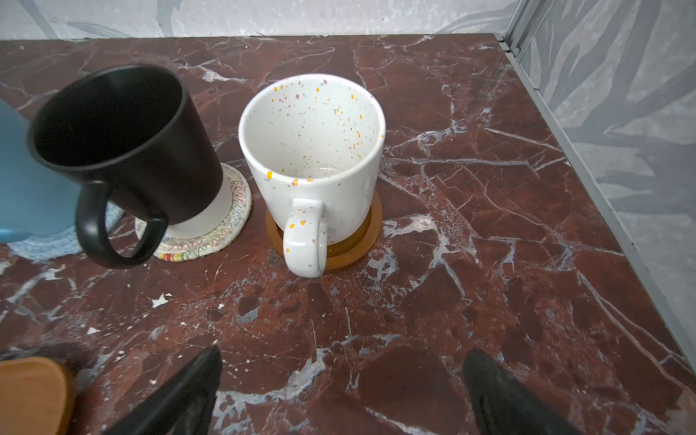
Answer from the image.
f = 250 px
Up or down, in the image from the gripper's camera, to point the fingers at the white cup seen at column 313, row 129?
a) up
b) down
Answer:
a
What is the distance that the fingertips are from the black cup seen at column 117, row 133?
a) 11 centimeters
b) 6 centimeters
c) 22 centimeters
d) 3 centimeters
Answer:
c
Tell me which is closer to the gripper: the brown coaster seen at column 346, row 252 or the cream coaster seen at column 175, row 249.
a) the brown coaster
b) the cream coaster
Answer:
a
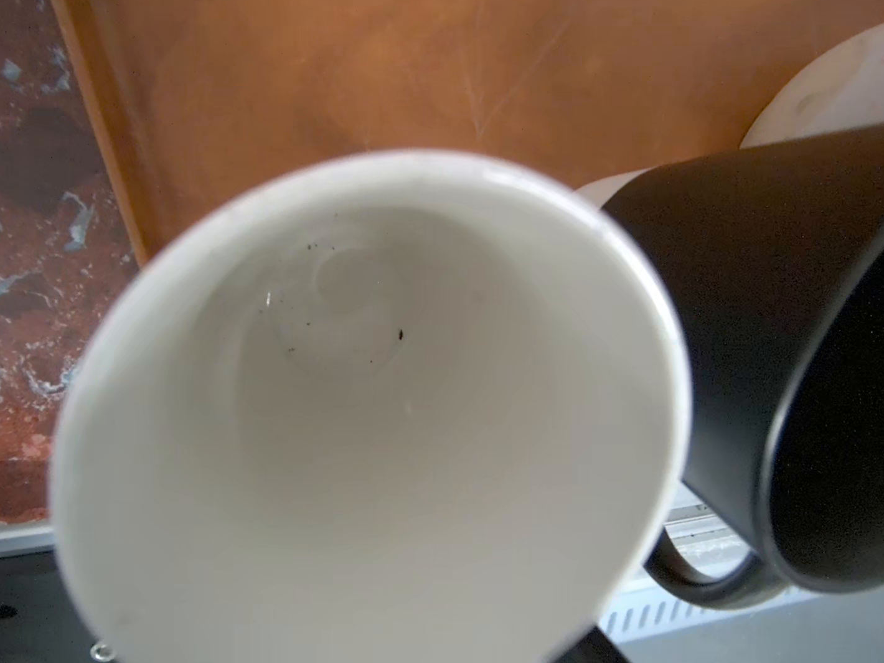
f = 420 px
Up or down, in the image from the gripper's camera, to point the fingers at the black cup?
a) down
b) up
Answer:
b
